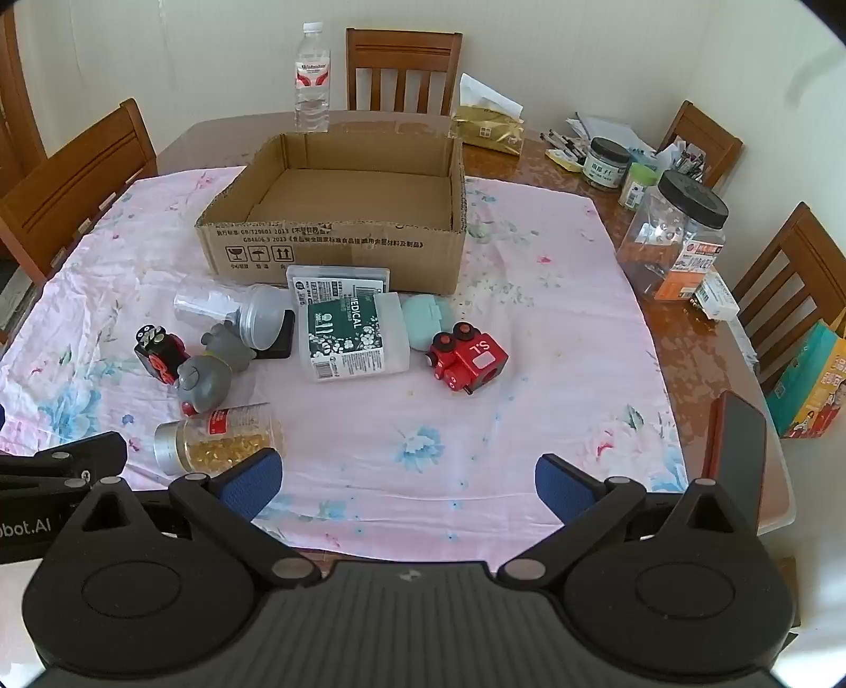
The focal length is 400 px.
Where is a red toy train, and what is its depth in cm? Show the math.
Position in the image: (465, 359)
Edges: (447, 384), (482, 332)
Size in pixels = sqrt((482 - 447)**2 + (384 - 332)**2) = 63 px
True size ~ 5.2 cm
Depth = focal length * true size / size in pixels = 400 * 5.2 / 63 = 33.0 cm
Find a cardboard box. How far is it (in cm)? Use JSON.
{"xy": [368, 199], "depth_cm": 46.6}
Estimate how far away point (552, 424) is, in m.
0.308
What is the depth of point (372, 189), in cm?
48.2
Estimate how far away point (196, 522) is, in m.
0.067
